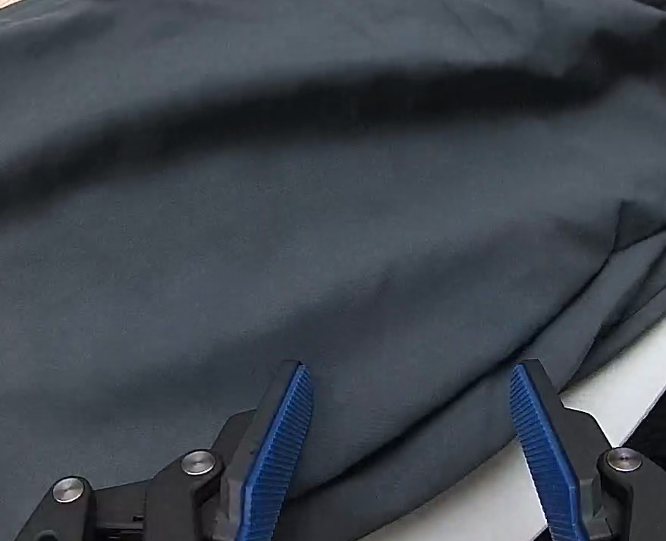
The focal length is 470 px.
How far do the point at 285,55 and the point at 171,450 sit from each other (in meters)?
0.131

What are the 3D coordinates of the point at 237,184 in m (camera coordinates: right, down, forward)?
(-0.031, -0.027, 0.146)

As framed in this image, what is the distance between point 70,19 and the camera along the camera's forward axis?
0.465 ft

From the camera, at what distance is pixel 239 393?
0.132 meters

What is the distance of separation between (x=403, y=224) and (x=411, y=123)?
0.039 metres

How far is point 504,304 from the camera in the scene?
14.4cm

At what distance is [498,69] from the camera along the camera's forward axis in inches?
6.18

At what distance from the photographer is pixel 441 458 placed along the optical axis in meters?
0.134

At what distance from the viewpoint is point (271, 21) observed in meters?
0.154

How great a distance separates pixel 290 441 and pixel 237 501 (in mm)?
31

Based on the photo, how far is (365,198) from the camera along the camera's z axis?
14.9 cm

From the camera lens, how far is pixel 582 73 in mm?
164

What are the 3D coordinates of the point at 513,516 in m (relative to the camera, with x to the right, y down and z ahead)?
(0.061, 0.091, 0.143)

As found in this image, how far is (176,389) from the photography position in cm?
13.0

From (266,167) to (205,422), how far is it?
0.268 feet

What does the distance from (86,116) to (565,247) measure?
17.3cm

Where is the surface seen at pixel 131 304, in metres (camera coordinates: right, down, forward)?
(-0.063, 0.011, 0.135)

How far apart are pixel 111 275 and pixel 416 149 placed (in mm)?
111
